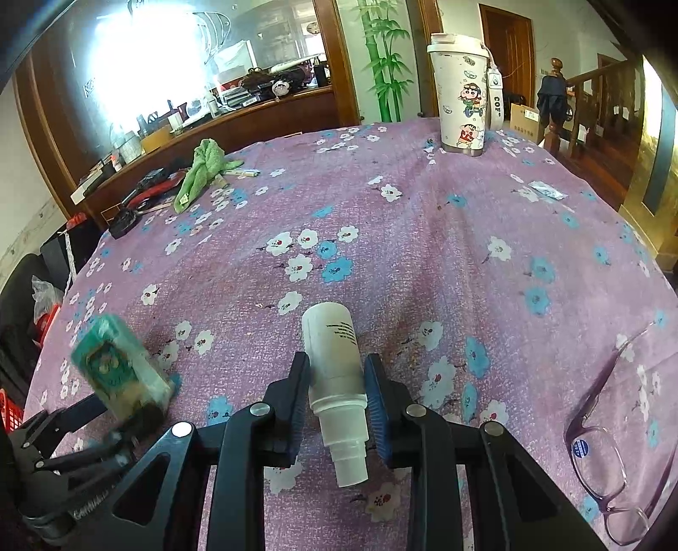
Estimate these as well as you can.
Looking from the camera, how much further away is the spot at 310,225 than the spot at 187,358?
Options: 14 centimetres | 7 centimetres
7 centimetres
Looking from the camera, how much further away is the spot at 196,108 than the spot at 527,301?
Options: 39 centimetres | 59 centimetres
39 centimetres
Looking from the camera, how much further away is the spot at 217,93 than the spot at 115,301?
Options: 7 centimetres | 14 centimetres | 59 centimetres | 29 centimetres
29 centimetres
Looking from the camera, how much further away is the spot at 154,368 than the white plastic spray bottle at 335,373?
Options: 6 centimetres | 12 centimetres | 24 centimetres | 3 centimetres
3 centimetres
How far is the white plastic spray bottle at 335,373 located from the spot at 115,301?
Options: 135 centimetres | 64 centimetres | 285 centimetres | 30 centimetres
30 centimetres
